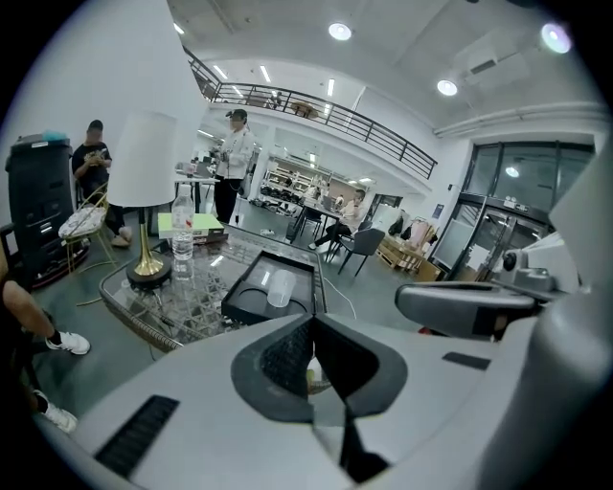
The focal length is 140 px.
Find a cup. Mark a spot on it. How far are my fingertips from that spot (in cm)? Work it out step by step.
Where the fingertips would meet: pixel (318, 311), depth ≈ 11.0 cm
Cup: pixel (283, 279), depth ≈ 35.2 cm
Ahead = object depth - fingertip depth = 35.2 - 11.0 = 24.2 cm
Right of the fingertips ≈ -7.0 cm
Down from the fingertips ≈ 3.3 cm
Total distance = sqrt(ahead^2 + right^2 + down^2) = sqrt(24.2^2 + (-7.0)^2 + 3.3^2) = 25.4 cm
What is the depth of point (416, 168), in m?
3.687
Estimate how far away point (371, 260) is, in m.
3.122
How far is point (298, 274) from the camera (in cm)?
52.3
